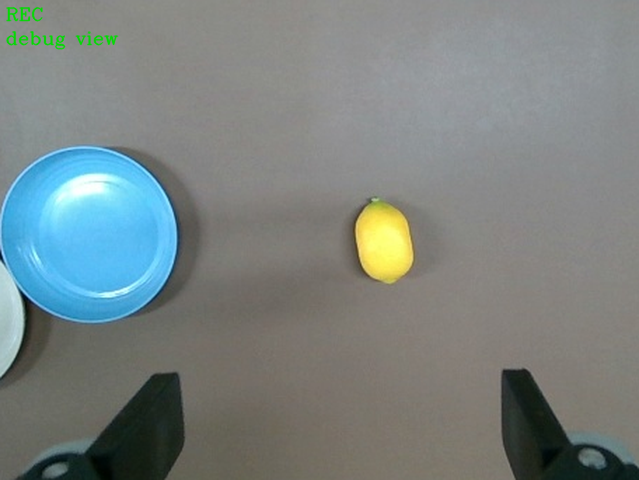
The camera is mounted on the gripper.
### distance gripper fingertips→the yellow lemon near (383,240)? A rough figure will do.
40 cm

